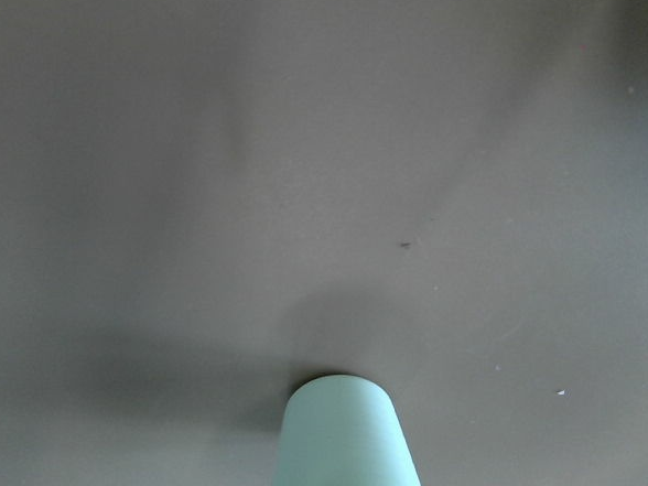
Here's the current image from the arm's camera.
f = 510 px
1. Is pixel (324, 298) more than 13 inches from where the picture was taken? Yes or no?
no
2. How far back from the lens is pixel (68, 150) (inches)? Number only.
7.6
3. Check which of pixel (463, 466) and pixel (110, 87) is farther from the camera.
pixel (463, 466)
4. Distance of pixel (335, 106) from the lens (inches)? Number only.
7.3
